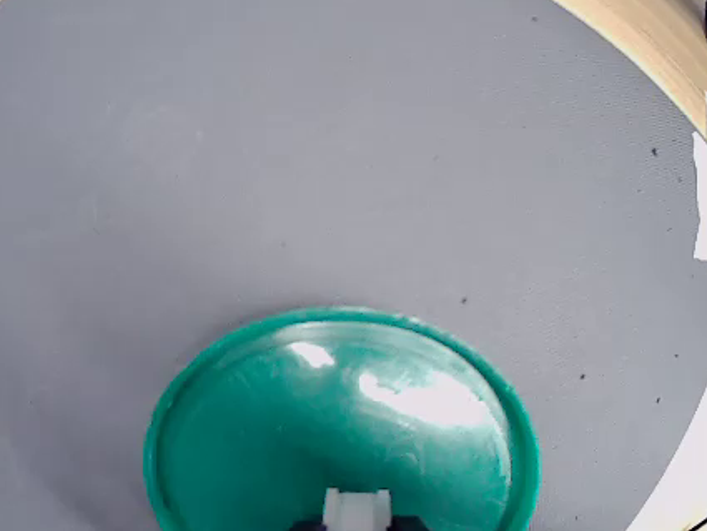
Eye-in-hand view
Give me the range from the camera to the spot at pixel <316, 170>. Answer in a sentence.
It's roughly 9.3 cm from the lens.
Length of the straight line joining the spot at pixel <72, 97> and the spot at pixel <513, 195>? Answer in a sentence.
The distance is about 11.4 cm.
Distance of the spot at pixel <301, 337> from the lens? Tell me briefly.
8.6 cm, roughly.
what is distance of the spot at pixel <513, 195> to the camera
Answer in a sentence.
The depth is 9.4 cm.
